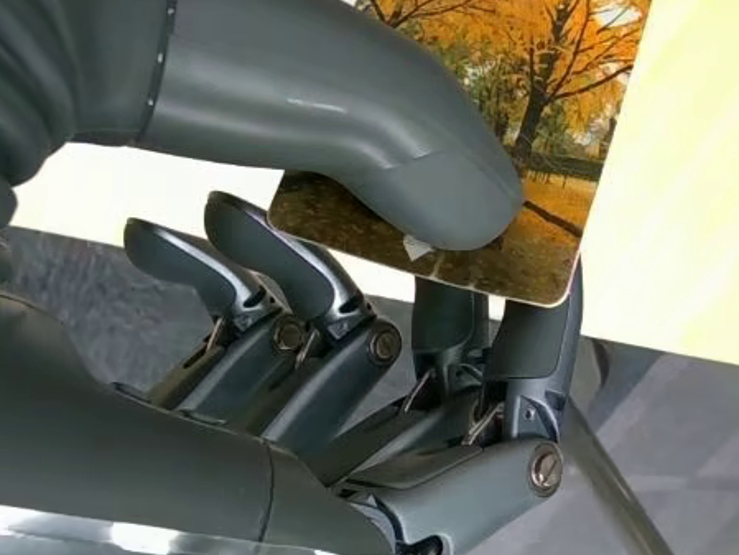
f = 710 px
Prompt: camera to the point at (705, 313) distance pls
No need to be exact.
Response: It's roughly 42 centimetres from the lens.

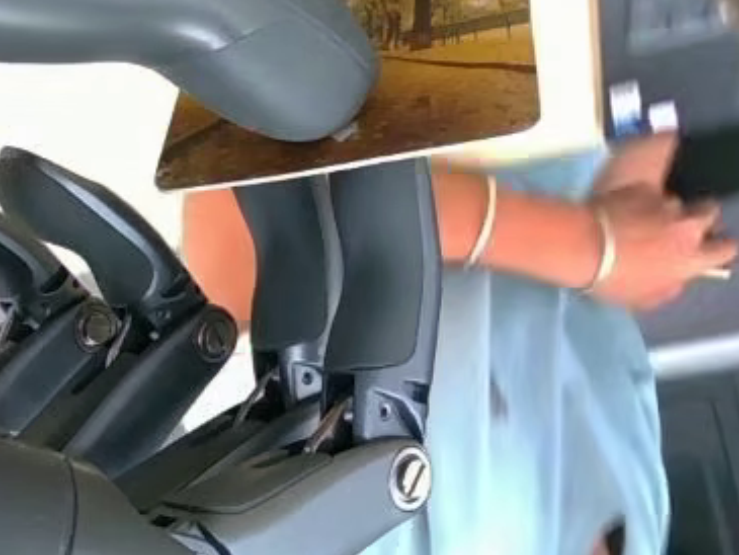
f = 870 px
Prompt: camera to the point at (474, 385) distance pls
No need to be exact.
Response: It's roughly 60 centimetres from the lens.

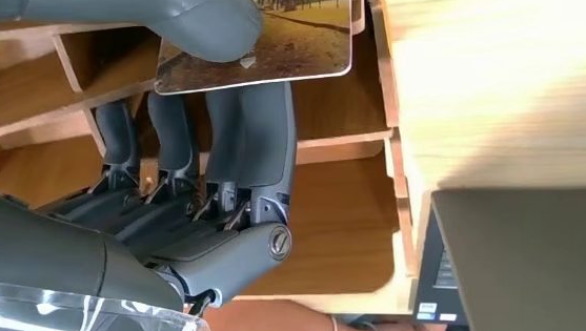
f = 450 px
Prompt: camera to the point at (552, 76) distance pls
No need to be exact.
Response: It's roughly 26 centimetres from the lens.

